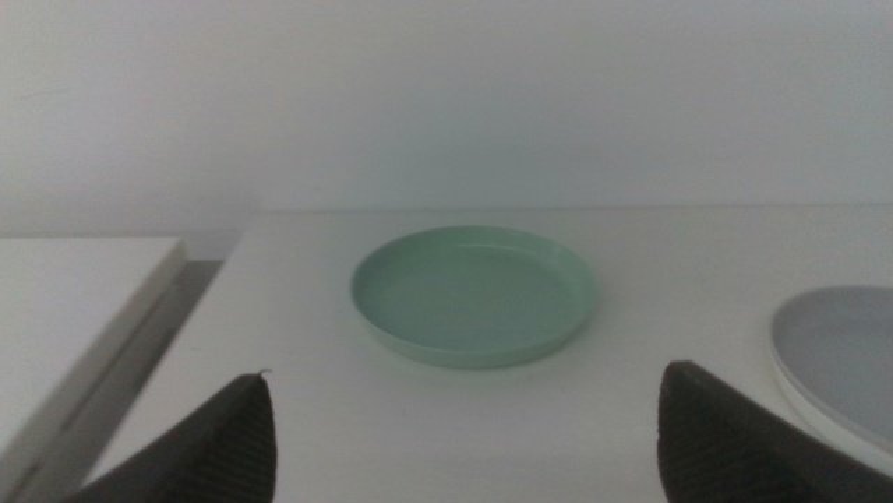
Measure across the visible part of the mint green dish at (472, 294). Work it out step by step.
Physical span ≈ 17.8 cm
Opposite edges: (352, 297), (593, 297)
Span in the image = 593 - 352 = 241 px
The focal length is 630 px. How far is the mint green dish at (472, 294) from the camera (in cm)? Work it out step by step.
Depth = focal length × physical span / span in the image = 630 × 17.8 / 241 = 46.5 cm
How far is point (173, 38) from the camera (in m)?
0.560
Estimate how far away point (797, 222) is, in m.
0.597
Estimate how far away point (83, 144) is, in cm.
60.9
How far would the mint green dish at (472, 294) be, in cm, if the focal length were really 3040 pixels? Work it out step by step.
Depth = focal length × physical span / span in the image = 3040 × 17.8 / 241 = 224.5 cm
